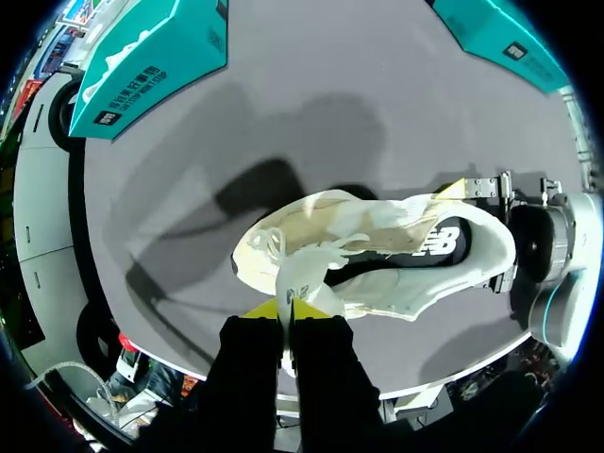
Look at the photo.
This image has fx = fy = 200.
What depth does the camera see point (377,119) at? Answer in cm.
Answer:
approximately 20.0 centimetres
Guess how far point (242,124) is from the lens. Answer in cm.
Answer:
approximately 23.5 centimetres
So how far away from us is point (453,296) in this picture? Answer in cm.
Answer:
approximately 21.2 centimetres
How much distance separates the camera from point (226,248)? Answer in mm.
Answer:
approximately 269 millimetres
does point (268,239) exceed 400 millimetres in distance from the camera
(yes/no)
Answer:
no
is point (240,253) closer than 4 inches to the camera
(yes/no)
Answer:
no
